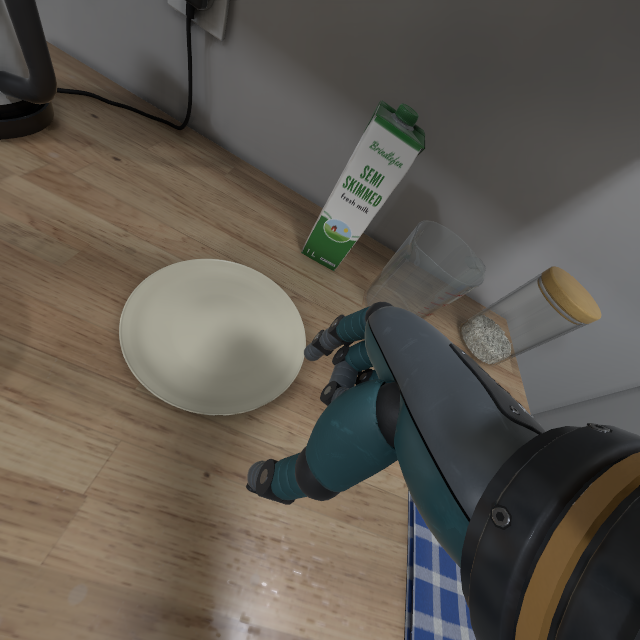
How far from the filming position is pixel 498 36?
0.355m

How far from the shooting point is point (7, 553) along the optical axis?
18.7 centimetres

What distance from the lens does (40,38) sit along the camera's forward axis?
282 millimetres

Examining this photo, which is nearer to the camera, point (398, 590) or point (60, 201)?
point (398, 590)

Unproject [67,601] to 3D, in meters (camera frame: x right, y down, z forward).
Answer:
(-0.168, 0.188, 0.187)

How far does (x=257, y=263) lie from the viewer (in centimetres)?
41.9

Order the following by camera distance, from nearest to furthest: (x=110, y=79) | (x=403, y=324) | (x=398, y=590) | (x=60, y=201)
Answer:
1. (x=403, y=324)
2. (x=398, y=590)
3. (x=60, y=201)
4. (x=110, y=79)

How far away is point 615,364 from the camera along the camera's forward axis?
69.8cm

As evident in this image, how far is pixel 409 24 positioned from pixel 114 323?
20.26 inches

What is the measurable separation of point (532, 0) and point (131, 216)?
55.1 centimetres

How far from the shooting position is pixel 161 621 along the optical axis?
0.200 meters

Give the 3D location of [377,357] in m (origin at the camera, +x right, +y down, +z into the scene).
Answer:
(0.023, 0.015, 0.113)

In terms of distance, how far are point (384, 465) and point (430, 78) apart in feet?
1.684

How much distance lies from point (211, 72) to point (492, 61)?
0.417m

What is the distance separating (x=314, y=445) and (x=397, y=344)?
5.0cm

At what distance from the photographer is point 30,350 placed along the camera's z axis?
24.8cm

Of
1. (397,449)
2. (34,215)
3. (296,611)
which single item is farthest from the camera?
(34,215)

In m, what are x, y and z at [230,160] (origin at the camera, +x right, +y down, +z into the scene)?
(-0.167, -0.298, 0.524)

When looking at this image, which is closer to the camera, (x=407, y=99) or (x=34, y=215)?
(x=34, y=215)

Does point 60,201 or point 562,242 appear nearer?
point 60,201

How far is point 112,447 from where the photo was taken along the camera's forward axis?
9.36 inches

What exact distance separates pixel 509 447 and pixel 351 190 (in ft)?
1.208

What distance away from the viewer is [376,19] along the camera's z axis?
0.369 m
